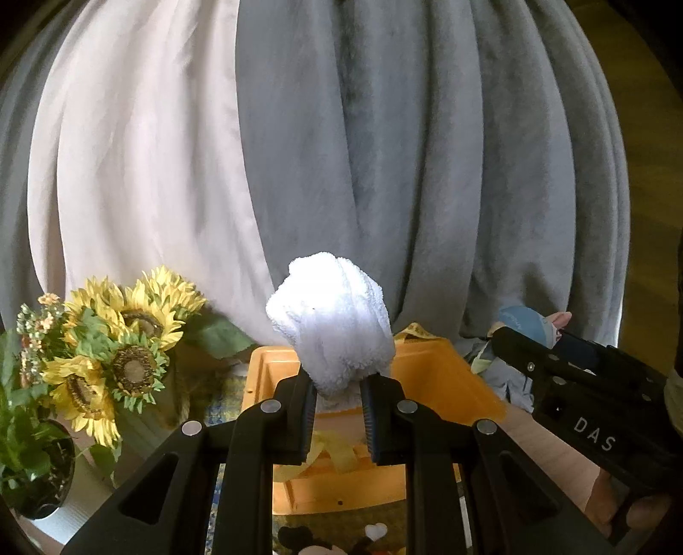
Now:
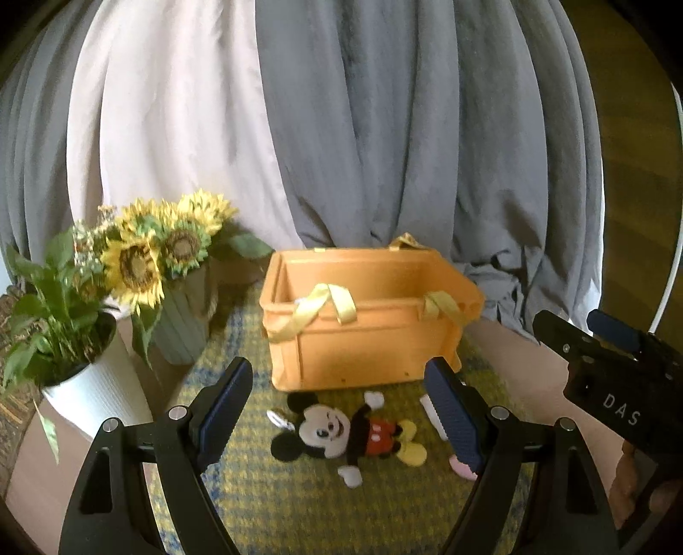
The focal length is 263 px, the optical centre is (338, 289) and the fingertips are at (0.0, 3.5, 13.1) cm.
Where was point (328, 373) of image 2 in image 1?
[322, 499]
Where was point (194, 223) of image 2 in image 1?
[147, 330]
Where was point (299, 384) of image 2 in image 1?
[290, 510]
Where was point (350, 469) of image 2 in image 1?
out of view
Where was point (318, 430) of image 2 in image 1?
out of view
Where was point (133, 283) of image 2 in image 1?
[85, 408]
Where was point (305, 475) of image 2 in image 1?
out of view
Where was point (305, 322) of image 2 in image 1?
[295, 477]
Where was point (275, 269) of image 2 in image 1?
[255, 373]
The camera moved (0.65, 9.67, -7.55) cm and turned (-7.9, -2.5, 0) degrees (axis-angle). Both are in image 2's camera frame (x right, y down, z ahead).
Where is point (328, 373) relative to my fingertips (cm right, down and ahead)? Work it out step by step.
Same point in image 1: (322, 499)
Lens distortion: too large to triangulate
Depth by eye ≈ 34.6 cm
Right of the camera ≈ -1.4 cm
Down from the camera ≈ 11.5 cm
From the fingertips = (right, down, depth) - fingertips = (-1.4, 11.5, 34.6) - (0.0, 3.5, 13.1) = (-1.4, 8.0, 21.5) cm
Would closing now pinch that exact spot? no
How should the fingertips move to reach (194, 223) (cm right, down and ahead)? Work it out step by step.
Same point in image 1: (147, 330)
Lens distortion: too large to triangulate
Depth by eye ≈ 28.0 cm
Right of the camera ≈ -17.7 cm
Down from the camera ≈ -8.1 cm
From the fingertips = (right, down, depth) - fingertips = (-17.7, -8.1, 28.0) - (0.0, 3.5, 13.1) = (-17.7, -11.6, 14.9) cm
Would closing now pinch that exact spot? no
